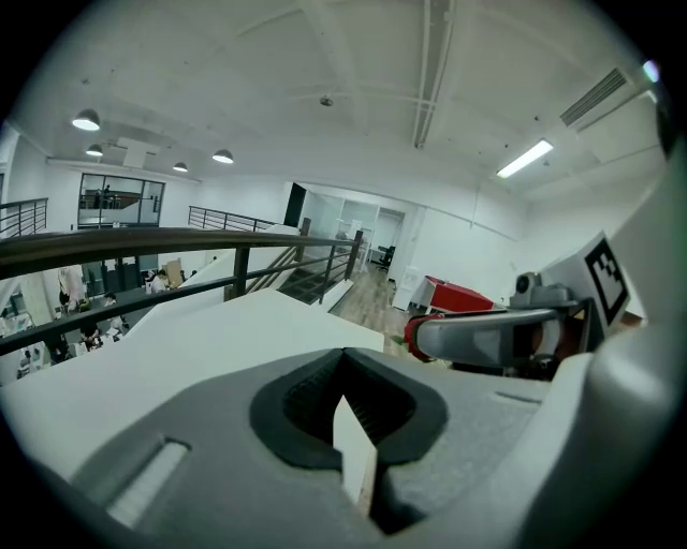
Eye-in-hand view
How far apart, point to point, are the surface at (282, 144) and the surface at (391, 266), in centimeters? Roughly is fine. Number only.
487
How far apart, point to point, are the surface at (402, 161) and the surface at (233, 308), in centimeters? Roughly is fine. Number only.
395
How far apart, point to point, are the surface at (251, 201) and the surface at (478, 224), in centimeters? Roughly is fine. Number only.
599
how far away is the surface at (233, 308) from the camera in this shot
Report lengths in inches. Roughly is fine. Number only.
21
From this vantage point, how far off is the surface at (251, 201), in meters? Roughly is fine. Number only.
4.38
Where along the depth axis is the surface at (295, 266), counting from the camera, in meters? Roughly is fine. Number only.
1.29
